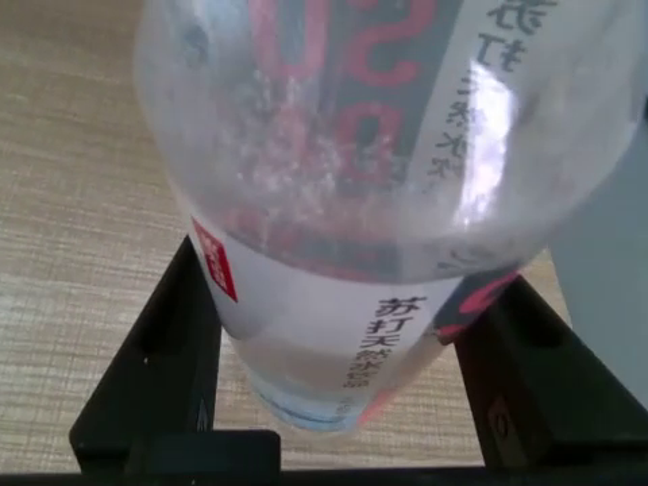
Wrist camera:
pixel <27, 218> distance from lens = 169 millimetres
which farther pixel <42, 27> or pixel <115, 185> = pixel <42, 27>
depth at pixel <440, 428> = 179 millimetres
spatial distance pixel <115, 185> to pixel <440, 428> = 172 millimetres
